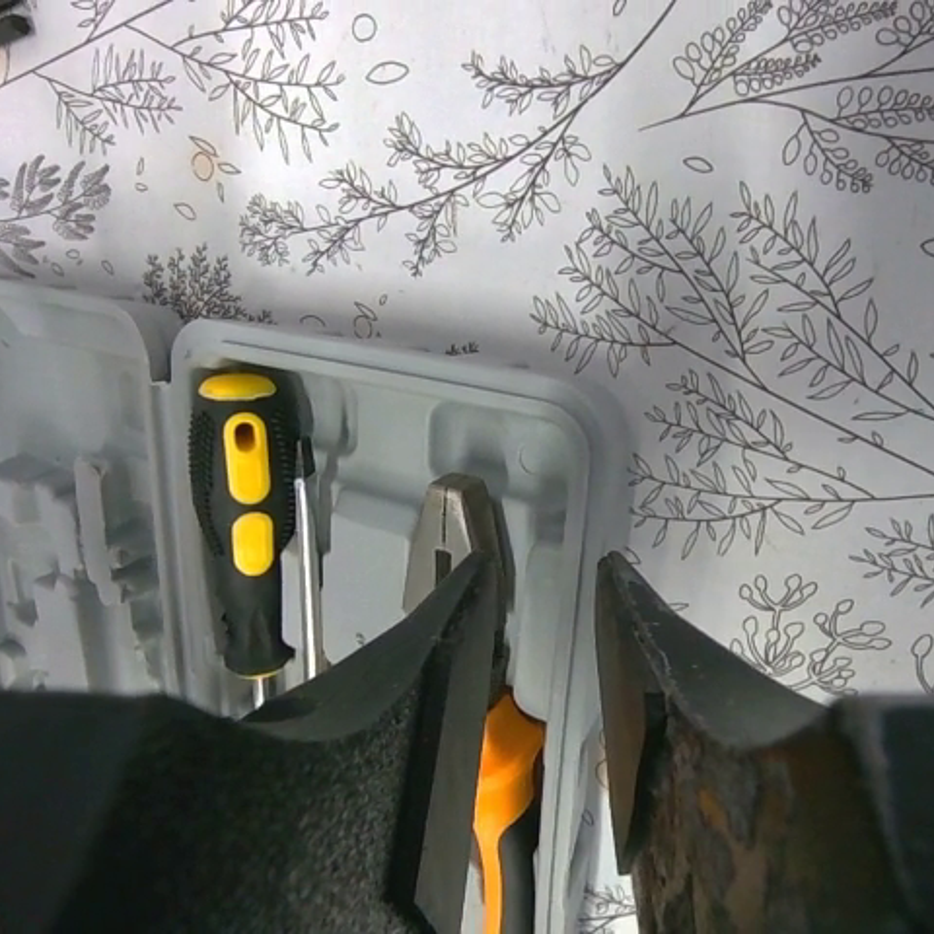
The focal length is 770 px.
### can u tell if the tool case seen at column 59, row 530 is left or right of gripper
left

### L/R offset to the black-and-yellow screwdriver seen at column 244, row 417 from the tips, in inches? Roughly is fine.
3 inches left

### How much further along its pointing direction must the tool tip go to reach the level of the black-and-yellow screwdriver seen at column 244, row 417, in inches? Roughly is fine.
2 inches

### After a 5.9 inches push forward along its pointing axis, is the end effector still shy of the tool case?
nope

